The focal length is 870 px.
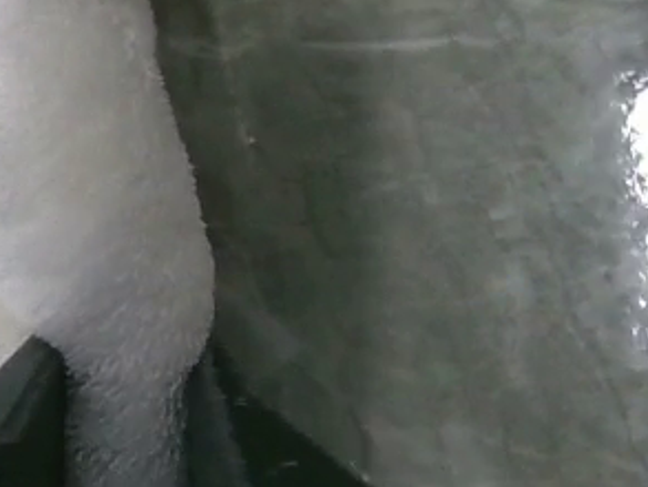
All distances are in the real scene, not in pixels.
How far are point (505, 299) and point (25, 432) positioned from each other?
0.273 feet

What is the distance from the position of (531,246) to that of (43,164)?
0.254 ft

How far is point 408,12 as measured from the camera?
0.140 metres

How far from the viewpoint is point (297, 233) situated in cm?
14.9

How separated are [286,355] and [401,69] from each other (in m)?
0.052

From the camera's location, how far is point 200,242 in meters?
0.138

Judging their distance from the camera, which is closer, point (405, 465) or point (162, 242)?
point (162, 242)

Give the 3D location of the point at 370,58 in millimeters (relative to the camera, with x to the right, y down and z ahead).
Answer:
(7, -29, 142)

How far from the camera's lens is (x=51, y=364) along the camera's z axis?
118mm

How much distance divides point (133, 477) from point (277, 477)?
5.6cm

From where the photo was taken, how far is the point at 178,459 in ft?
0.446

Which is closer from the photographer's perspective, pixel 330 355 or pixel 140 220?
pixel 140 220

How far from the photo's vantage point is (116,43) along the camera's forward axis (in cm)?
11.8

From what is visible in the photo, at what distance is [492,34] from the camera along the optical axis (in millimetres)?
139

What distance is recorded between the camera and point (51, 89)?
116 millimetres

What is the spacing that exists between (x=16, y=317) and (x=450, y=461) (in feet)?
0.254

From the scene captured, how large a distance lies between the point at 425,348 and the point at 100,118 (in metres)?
0.067

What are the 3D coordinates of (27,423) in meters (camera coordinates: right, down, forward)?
(-0.034, 0.021, 0.095)

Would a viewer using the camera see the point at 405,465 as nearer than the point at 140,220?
No

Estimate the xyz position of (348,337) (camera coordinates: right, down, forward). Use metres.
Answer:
(0.004, 0.016, 0.152)

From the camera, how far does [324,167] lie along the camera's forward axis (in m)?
0.146
